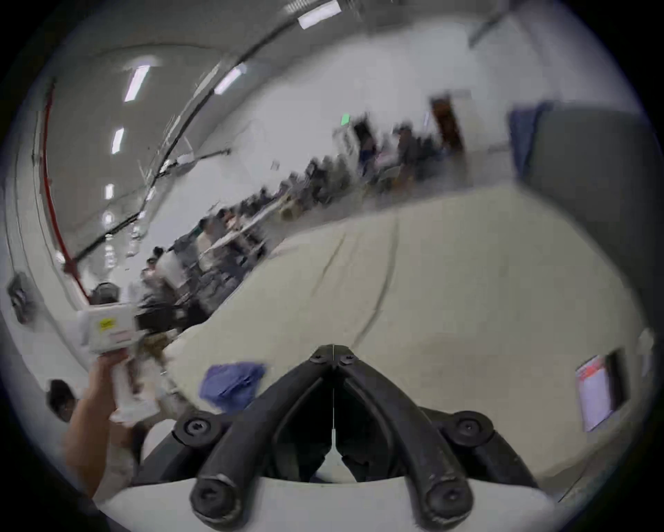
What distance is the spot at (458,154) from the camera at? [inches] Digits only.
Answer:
200.9
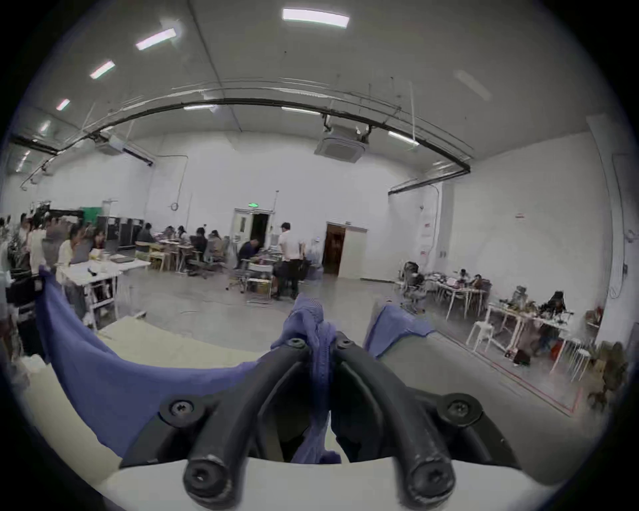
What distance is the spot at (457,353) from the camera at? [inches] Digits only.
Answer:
20.6
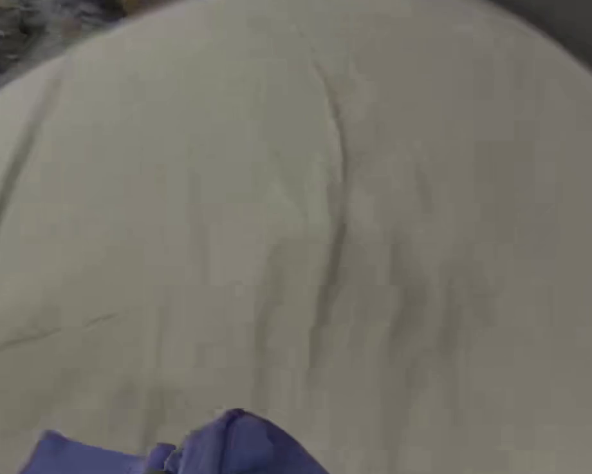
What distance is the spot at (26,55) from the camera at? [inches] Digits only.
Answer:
135.6
